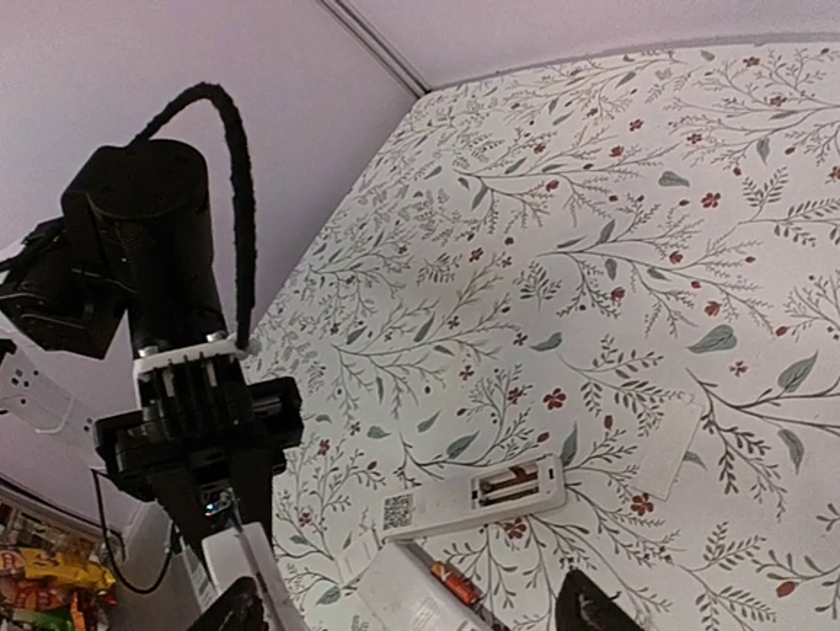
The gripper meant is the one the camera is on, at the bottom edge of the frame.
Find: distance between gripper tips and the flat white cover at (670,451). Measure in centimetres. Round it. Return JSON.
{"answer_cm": 23}
